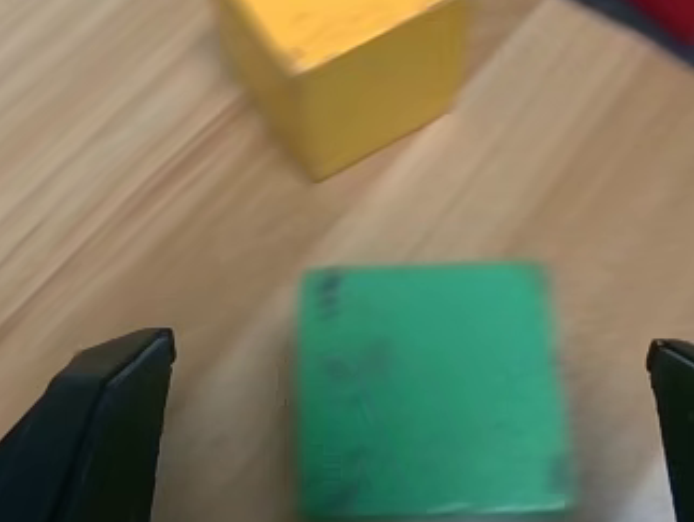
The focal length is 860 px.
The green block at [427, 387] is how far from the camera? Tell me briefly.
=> The green block at [427, 387] sits about 0.123 m away.
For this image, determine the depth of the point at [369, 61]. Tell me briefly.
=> Roughly 0.161 m.
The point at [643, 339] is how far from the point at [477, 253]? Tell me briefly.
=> Roughly 0.038 m in a straight line.
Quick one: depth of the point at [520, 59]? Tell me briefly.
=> Around 0.201 m.
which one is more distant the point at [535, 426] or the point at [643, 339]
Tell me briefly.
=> I'd go with the point at [643, 339].
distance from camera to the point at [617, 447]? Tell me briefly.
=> It's roughly 0.157 m from the lens.
